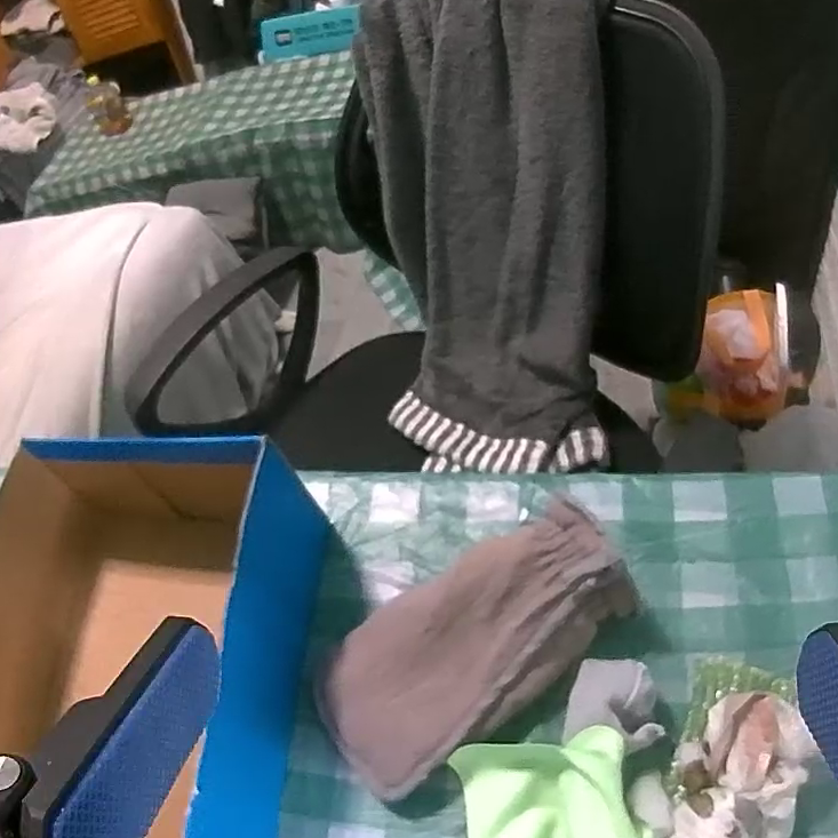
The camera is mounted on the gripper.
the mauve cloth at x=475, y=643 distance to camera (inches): 15.3
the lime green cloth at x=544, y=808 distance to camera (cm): 35.6
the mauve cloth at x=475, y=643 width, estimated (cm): 9.1
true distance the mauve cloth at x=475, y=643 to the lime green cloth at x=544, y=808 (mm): 105
